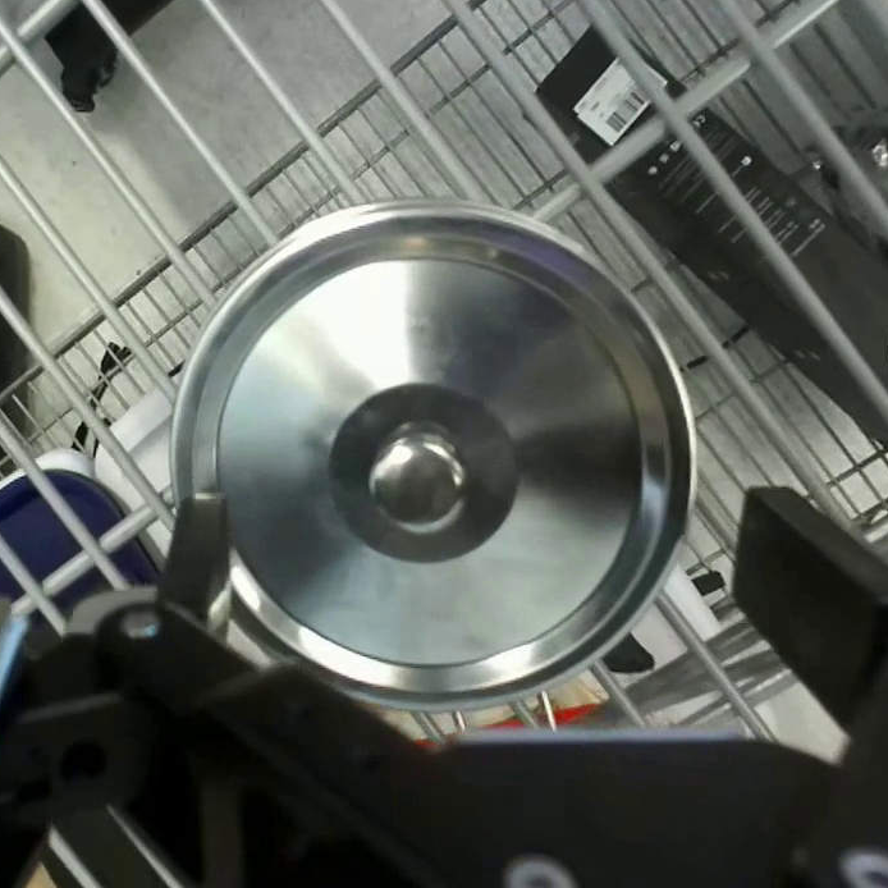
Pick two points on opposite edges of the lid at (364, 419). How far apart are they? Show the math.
Real span: about 10.4 cm
Opposite edges: (199, 341), (668, 564)
Apparent span = sqrt((668 - 199)^2 + (564 - 341)^2) = 519 px
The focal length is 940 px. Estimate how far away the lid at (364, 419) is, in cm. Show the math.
Depth = focal length * real span / apparent span = 940 * 10.4 / 519 = 18.8 cm
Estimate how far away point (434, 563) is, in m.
0.20
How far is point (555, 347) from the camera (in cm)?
18.3
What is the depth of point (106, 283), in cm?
96.2
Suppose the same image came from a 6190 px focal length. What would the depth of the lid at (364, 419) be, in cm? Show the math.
Depth = focal length * real span / apparent span = 6190 * 10.4 / 519 = 124.0 cm
